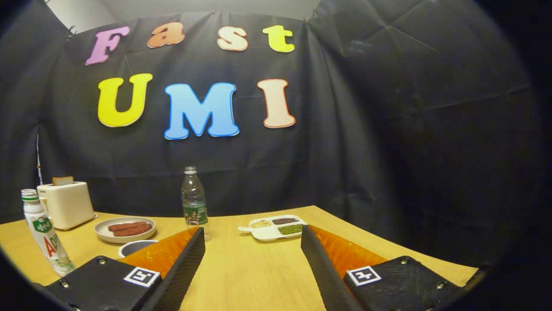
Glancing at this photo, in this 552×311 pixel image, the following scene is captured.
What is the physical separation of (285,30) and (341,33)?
0.35 metres

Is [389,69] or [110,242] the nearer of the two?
[110,242]

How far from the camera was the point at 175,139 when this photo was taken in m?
0.80

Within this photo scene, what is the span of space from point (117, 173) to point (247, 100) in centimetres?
74.9

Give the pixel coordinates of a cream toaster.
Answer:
(66, 203)

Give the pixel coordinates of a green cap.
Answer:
[29,194]

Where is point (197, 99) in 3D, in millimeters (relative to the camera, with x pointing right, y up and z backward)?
(-364, 304, -832)

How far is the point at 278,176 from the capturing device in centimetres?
90.6

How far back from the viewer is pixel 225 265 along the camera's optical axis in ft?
1.07

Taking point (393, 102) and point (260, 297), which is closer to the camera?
point (260, 297)

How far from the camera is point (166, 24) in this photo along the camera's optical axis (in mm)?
789

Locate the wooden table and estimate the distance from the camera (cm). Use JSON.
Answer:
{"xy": [251, 288], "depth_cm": 24.7}

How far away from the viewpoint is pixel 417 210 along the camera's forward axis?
0.60 m

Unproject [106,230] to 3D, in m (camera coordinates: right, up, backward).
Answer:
(-0.482, -0.257, -0.366)

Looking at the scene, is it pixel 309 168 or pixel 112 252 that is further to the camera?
pixel 309 168

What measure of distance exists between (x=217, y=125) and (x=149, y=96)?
38.7cm

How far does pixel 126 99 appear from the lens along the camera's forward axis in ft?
2.37

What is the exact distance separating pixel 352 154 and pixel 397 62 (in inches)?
20.00

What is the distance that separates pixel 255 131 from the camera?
2.925ft

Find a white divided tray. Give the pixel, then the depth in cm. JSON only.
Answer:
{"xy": [275, 227], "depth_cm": 48.1}

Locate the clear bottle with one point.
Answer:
(194, 202)

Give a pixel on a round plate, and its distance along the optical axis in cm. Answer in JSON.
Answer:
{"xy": [125, 229], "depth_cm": 40.4}

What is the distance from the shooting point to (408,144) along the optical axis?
64.1 cm
